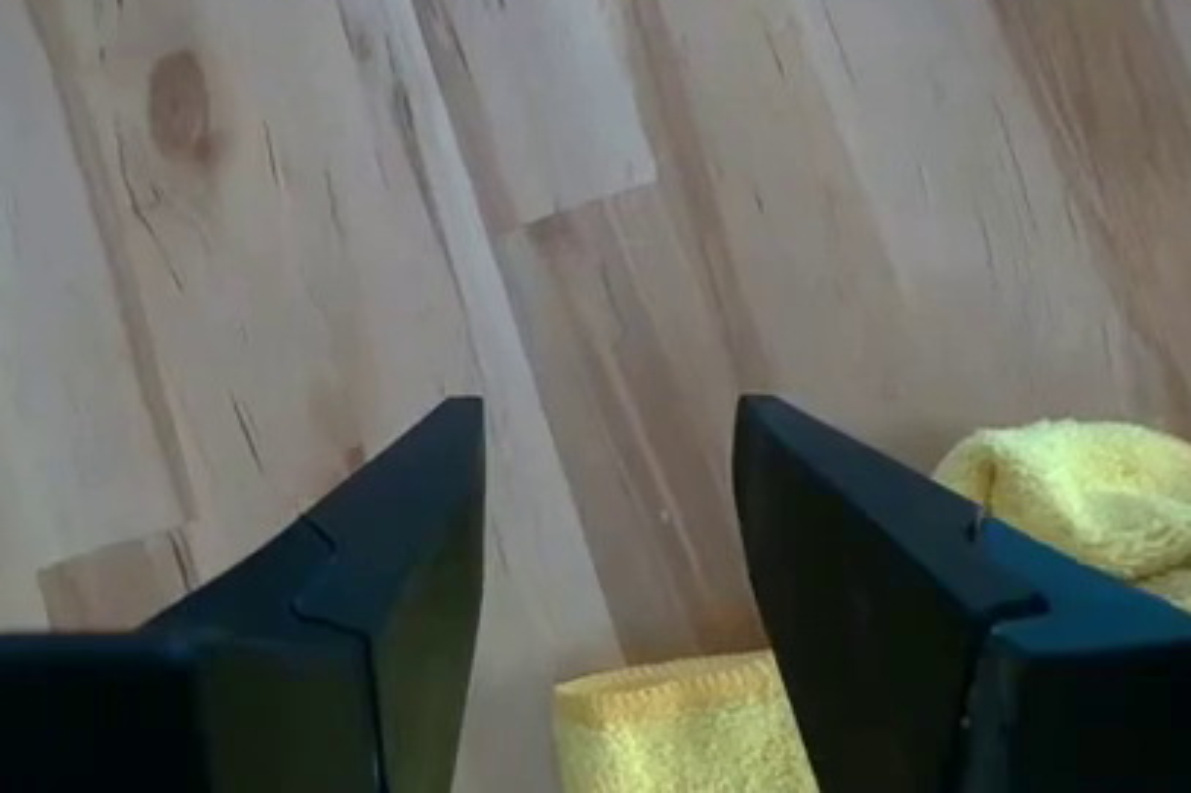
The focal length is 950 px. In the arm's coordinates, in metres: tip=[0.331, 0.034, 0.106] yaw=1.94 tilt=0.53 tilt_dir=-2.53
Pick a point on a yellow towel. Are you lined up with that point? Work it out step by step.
Yellow towel: at (1116, 498)
Spot straight below the gripper: (648, 429)
Error right in the picture ≈ 0.092 m
Error up in the picture ≈ -0.014 m
Picture right, in the arm's axes = (cos(yaw), sin(yaw)) = (cos(1.94), sin(1.94)) = (-0.361, 0.933)
Picture up, in the arm's axes = (-sin(yaw), cos(yaw)) = (-0.933, -0.361)
Move = error right × picture right + error up × picture up = 0.092 × (-0.361, 0.933) + (-0.014) × (-0.933, -0.361) = (-0.020, 0.091) m
New position = tip + move = (0.331, 0.034) + (-0.020, 0.091) = (0.311, 0.125) m
Distance to move = √((-0.020)² + 0.091²) = 0.093 m
Lined up (within 0.02 m)? 0.093 ≥ 0.02, so no
